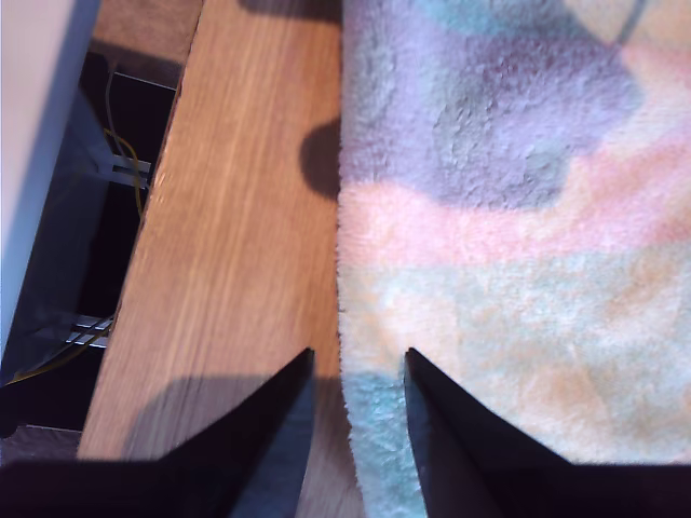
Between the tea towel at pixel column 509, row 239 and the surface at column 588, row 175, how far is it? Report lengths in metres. They're about 0.038 m apart.
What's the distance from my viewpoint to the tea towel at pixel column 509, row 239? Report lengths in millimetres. Roughly 164 mm.
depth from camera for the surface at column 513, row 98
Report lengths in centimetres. I'd estimate 16.3 cm.
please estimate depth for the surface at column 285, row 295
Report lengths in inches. Somewhere near 6.1 in.
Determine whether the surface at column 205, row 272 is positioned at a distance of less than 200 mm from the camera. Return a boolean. True
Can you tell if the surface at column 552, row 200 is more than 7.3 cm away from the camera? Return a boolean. True
